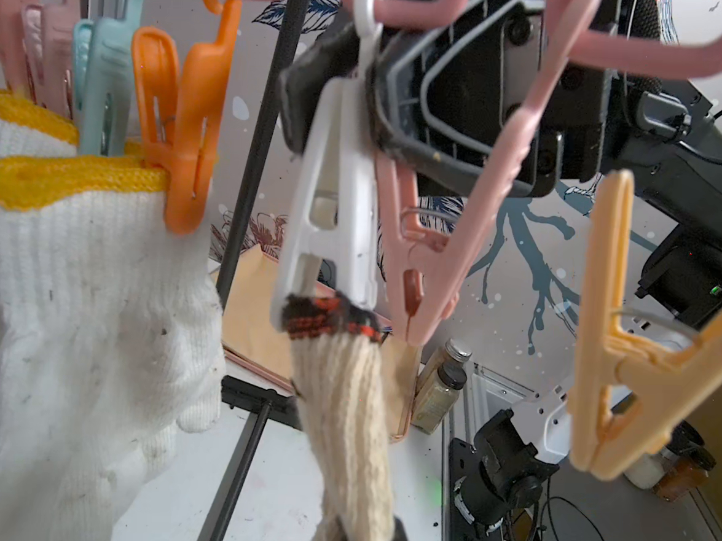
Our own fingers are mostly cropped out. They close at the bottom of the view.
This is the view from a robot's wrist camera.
**How far does the hand have to reach forward to get level with the white clothespin seen at (x=329, y=198)? In centimetres, please.**
approximately 3.4cm

**Vertically, in the tool's frame, how far is it from the tool tip's line to the beige knit glove seen at (x=345, y=403)? In centimetres, please.**
up 3.6cm

**I want to know how far the beige knit glove seen at (x=345, y=403) is from the camera. In centimetres, please.**
approximately 7.9cm

**Q: lateral offset of the white clothespin seen at (x=329, y=198) from the end effector's fingertips. In centimetres, please.**
left 0.8cm

**Which direction, up or down in its own view, must the hand go to point right at the white clothespin seen at (x=329, y=198)?**
up

